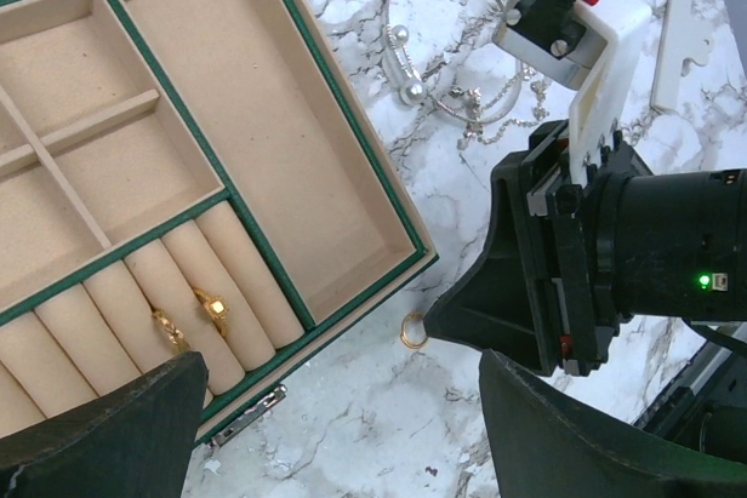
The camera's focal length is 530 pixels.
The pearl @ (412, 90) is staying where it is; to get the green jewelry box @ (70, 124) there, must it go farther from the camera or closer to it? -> Farther
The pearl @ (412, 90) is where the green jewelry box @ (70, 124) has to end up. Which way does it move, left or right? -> Right
